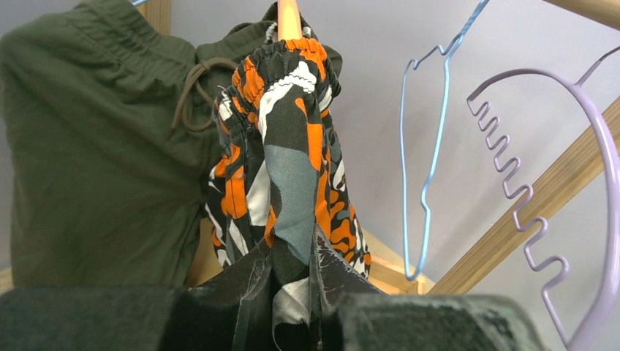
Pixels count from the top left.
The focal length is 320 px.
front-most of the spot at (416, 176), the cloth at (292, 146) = cloth at (292, 146)
